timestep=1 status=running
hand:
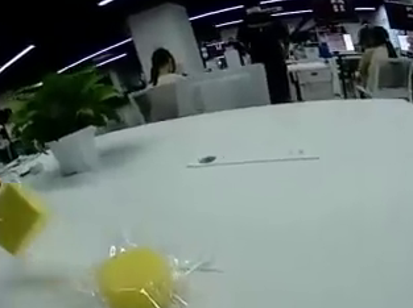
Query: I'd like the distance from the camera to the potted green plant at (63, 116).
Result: It's roughly 739 mm from the lens.
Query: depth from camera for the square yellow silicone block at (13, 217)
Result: 291 mm or so.
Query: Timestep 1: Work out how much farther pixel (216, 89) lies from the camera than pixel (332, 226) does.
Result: About 971 mm further away.
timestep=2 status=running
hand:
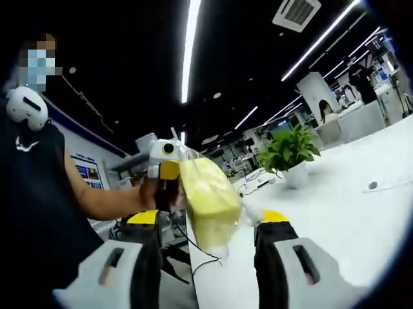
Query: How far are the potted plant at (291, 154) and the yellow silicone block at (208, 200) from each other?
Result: 572 mm or so.
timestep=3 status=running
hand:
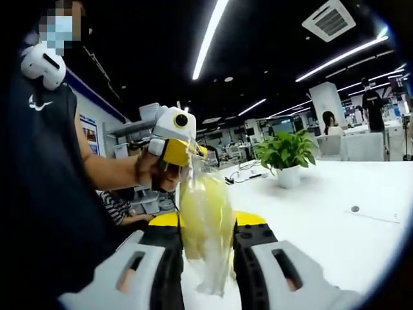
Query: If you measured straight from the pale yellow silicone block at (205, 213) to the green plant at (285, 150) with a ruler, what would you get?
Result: Straight line: 643 mm.
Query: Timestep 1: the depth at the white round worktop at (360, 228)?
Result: Looks like 306 mm.
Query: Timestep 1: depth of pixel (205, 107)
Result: I'd estimate 1355 mm.
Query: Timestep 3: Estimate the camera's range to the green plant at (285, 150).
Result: 594 mm, roughly.
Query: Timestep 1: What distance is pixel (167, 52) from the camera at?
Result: Roughly 2013 mm from the viewpoint.
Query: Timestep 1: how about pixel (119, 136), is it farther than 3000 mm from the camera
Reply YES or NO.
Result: NO
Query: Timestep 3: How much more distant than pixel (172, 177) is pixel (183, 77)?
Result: That's about 2656 mm.
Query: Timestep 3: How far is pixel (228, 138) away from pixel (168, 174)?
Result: About 5615 mm apart.
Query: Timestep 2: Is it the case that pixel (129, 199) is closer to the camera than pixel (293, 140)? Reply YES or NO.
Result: YES
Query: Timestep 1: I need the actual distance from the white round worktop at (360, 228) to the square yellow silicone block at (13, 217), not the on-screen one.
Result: Just about 448 mm.
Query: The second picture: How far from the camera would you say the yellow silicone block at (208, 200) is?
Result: That's 95 mm.
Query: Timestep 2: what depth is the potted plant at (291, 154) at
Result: Roughly 530 mm from the viewpoint.
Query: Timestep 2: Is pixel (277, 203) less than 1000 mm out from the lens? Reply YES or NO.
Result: YES
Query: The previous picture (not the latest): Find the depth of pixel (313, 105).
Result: Approximately 3455 mm.
